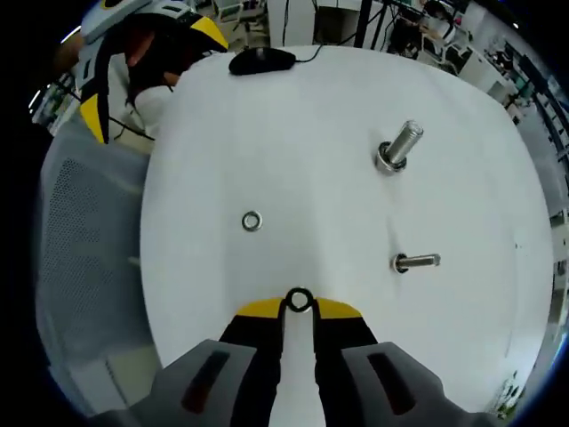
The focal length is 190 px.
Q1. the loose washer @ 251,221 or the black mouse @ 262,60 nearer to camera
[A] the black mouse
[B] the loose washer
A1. B

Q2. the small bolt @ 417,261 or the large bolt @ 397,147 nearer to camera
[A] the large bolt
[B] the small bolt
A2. B

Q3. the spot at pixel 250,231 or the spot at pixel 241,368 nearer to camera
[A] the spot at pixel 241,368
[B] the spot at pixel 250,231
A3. A

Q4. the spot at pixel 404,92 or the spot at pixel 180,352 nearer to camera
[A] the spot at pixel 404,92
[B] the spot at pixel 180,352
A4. B

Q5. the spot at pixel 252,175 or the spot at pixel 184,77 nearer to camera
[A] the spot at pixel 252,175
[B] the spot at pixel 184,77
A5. A

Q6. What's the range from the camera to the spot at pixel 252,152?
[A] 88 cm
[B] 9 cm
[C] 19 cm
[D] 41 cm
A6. C

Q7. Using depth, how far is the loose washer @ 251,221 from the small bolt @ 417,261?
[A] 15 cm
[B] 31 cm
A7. A

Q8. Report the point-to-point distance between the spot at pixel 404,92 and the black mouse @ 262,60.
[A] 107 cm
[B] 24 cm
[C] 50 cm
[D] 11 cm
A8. B

